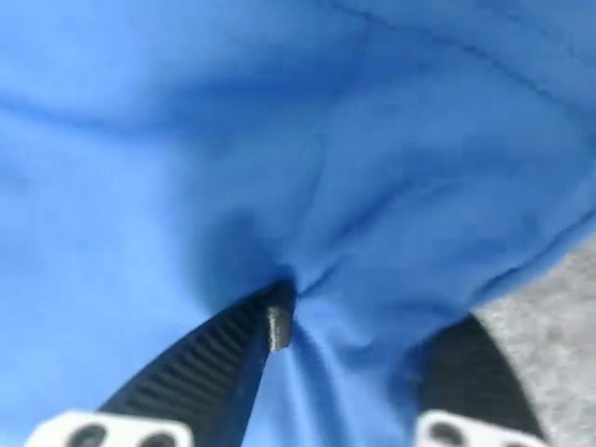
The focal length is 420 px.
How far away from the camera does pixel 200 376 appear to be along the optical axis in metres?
0.091

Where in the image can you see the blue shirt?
[278,139]

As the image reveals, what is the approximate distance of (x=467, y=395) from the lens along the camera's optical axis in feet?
0.279

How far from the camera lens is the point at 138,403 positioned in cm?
8.3

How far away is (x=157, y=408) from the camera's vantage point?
0.082 metres

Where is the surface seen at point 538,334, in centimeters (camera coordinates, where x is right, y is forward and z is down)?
(6.2, 11.3, 3.0)

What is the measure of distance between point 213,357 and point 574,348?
0.096 metres

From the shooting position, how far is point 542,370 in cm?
11.8

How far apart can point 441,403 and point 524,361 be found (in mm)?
48

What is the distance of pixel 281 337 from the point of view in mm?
117

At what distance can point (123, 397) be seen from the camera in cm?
8.4

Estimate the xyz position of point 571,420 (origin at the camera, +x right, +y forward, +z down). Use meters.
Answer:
(0.080, 0.126, 0.059)

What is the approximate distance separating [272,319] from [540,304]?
7.1 cm

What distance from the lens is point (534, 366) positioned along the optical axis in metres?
0.118
